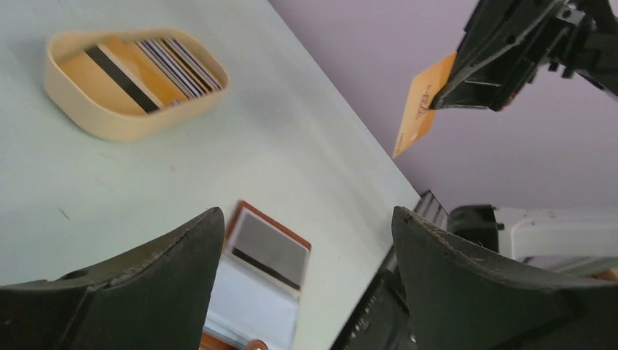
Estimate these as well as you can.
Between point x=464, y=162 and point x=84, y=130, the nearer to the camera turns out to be point x=84, y=130.
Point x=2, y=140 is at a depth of 23.5 centimeters.
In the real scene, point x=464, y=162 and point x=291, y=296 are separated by 58.5 centimeters, point to point.
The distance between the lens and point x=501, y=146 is 68.8 centimeters.
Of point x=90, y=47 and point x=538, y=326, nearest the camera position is point x=538, y=326.
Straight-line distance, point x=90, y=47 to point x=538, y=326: 37.7 centimeters.
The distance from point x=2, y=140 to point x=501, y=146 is 79.8 centimeters.
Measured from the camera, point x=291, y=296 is 32.0 centimeters away.
